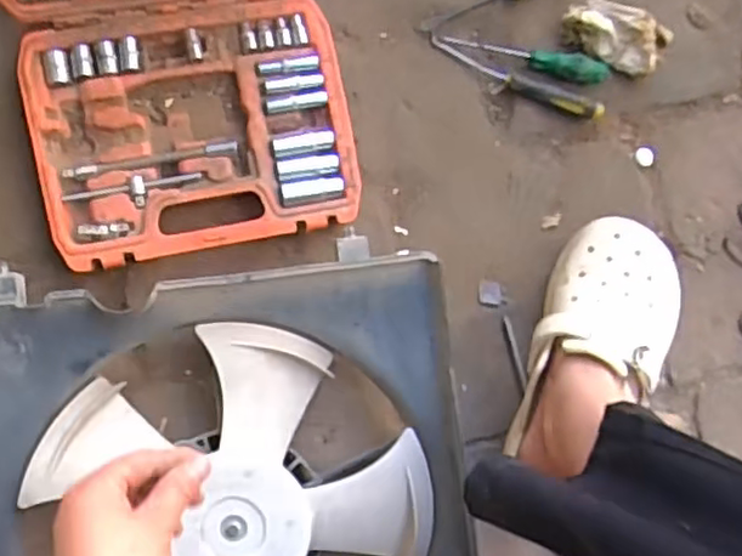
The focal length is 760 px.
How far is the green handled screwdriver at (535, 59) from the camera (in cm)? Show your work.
Edges: (441, 39), (612, 73)
True size across the line of sight ≈ 15.3 cm
Apparent size = √((612 − 441)² + (73 − 39)²) = 174 px
Depth = focal length × true size ÷ apparent size = 760 × 15.3 ÷ 174 = 66.8 cm
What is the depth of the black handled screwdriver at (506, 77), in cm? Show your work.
Edges: (430, 41), (600, 116)
True size across the line of sight ≈ 16.3 cm
Apparent size = √((600 − 430)² + (116 − 41)²) = 186 px
Depth = focal length × true size ÷ apparent size = 760 × 16.3 ÷ 186 = 66.6 cm
